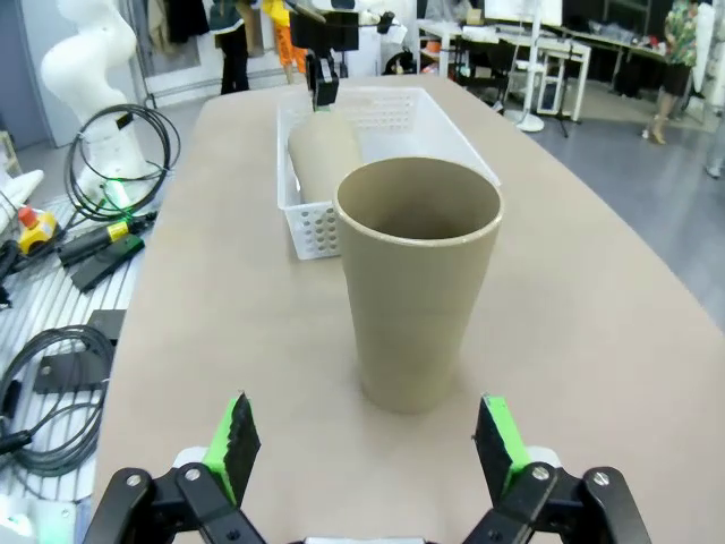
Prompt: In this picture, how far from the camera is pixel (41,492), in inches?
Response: 13.3 in

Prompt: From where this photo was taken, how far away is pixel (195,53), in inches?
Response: 132.7 in

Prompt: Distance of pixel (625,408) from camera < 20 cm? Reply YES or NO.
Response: NO

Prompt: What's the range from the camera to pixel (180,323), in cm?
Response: 35.1 cm

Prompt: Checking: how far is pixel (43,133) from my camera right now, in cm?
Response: 342.1 cm

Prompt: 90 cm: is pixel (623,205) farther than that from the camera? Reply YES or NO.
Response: YES

